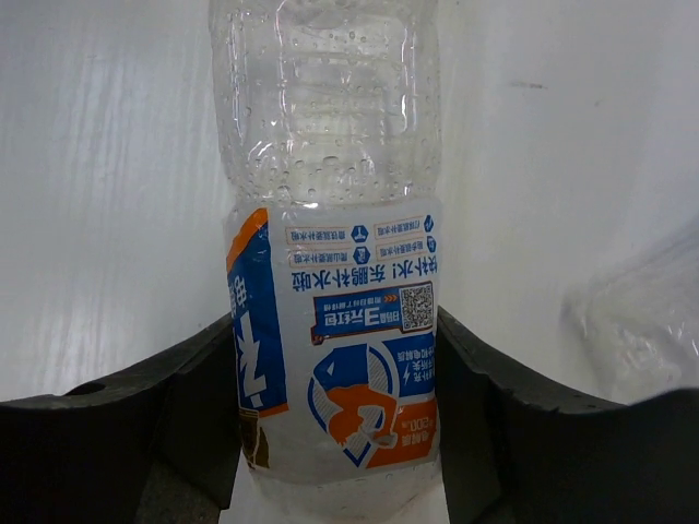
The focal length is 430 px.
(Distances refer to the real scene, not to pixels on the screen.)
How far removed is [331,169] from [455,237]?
0.275 feet

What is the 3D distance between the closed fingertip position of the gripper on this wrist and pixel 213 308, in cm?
5.6

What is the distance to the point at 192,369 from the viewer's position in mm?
87

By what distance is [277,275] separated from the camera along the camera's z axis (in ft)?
0.332

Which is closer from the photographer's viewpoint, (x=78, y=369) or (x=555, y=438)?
(x=555, y=438)

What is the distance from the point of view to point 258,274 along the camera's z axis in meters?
0.101

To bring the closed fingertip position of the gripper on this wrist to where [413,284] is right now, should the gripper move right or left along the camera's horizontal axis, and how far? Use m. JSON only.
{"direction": "right", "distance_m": 0.020}

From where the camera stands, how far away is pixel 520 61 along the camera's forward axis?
6.95 inches

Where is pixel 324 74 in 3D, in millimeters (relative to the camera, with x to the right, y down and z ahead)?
(-9, -51, 118)

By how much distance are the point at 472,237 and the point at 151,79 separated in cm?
14.1

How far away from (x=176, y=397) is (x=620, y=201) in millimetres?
191

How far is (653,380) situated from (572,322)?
0.049 metres

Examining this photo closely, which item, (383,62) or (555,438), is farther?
(383,62)

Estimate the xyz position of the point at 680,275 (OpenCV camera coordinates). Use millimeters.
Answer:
(145, 8, 191)

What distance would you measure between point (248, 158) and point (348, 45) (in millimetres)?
44

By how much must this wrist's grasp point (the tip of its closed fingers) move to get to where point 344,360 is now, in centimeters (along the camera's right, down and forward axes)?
(0.2, 0.6, -4.5)

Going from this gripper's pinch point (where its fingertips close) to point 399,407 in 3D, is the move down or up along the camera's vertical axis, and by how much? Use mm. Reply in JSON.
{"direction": "down", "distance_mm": 18}

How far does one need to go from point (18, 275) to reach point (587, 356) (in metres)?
0.237

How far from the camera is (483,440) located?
74 mm

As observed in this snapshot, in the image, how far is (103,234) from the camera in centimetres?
16.3

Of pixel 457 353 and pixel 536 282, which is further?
pixel 536 282

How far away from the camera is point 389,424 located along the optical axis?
107 millimetres

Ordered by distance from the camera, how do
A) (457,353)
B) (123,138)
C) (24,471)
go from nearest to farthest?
(24,471), (457,353), (123,138)

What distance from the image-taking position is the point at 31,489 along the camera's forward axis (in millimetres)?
48

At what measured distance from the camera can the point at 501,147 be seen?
0.586ft

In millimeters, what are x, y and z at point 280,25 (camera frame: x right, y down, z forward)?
(-22, -64, 117)

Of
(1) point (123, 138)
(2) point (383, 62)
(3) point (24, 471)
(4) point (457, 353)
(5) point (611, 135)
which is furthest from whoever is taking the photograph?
(5) point (611, 135)
